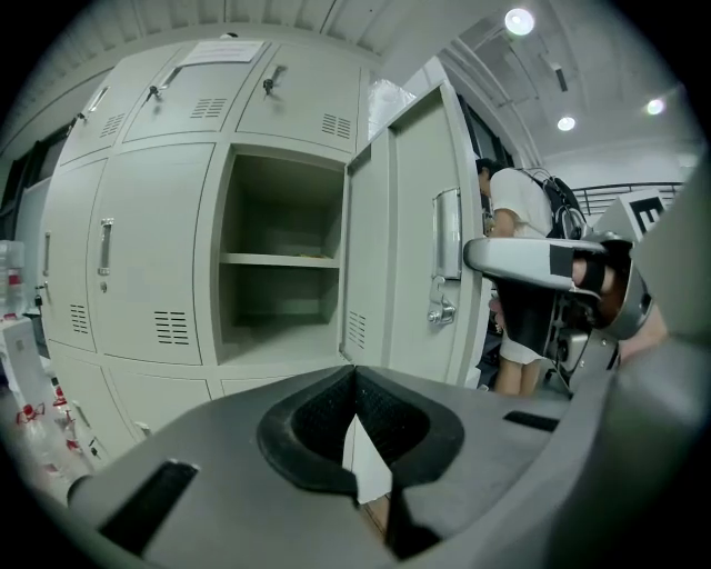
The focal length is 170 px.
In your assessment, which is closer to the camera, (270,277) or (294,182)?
(294,182)

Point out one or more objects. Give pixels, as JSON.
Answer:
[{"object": "metal handle", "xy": [447, 239]}]

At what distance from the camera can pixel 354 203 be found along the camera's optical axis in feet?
1.040

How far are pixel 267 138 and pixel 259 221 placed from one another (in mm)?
405

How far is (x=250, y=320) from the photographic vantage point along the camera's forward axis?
519 mm

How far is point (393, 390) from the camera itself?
0.231 feet

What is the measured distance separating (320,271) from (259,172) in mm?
431

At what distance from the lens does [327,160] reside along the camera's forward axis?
305 mm

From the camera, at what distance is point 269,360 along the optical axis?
11.30 inches

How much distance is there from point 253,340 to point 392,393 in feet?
1.350

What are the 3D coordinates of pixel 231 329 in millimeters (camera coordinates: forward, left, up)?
(408, 353, -131)

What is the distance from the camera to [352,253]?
32.3cm

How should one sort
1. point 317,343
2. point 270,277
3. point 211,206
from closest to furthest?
1. point 211,206
2. point 317,343
3. point 270,277

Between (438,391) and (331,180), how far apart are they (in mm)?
459

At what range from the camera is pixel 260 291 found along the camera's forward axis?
24.20 inches

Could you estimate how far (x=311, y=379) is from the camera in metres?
0.081

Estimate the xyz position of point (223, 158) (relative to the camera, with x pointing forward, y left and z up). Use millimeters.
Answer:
(213, 237, 227)

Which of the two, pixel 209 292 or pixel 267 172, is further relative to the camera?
pixel 267 172
